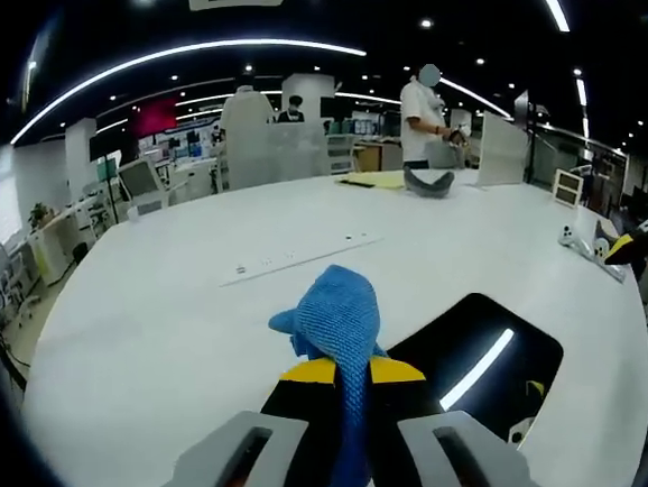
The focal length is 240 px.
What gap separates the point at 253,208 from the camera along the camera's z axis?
2.075 feet

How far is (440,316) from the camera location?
0.233m

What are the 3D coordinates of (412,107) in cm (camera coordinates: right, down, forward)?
(55.1, -90.0, 128.7)

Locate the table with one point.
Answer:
[142,325]

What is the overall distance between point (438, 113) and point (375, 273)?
5.199 ft

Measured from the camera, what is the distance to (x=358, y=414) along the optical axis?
7.0 cm

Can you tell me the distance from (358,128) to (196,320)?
6.250 meters

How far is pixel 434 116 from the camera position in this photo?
1.329 m

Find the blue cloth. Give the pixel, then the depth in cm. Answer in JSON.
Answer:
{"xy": [334, 320], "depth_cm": 11.5}

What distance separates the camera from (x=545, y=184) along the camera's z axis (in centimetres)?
133.7

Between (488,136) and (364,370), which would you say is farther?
(488,136)

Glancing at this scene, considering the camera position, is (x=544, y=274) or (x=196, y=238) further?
(x=196, y=238)

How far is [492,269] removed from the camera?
0.313 m

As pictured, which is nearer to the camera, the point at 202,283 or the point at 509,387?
the point at 509,387

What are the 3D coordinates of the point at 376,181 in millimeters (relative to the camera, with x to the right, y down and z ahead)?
(199, -242, 881)

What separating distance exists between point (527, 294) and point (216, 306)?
1.439 ft

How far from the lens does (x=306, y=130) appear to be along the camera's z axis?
3.229 ft

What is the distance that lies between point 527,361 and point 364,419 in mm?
216

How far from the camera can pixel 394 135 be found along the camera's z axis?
18.543 ft
